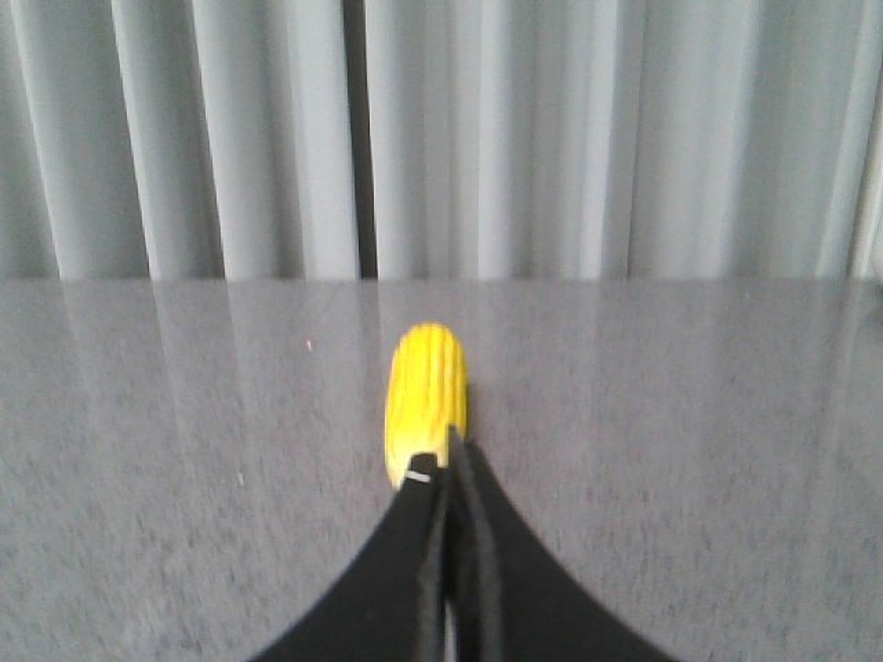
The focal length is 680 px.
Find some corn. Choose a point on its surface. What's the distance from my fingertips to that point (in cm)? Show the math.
Where the fingertips would meet: pixel (454, 501), depth: about 11.7 cm
Corn: pixel (424, 393), depth: about 38.2 cm
Ahead = object depth - fingertip depth = 38.2 - 11.7 = 26.5 cm
Right of the fingertips: about -1.0 cm
Down from the fingertips: about 1.2 cm
Distance = sqrt(ahead^2 + right^2 + down^2) = sqrt(26.5^2 + (-1.0)^2 + 1.2^2) = 26.5 cm
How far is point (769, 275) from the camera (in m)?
0.763
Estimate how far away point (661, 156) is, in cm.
71.9
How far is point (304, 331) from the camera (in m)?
0.614
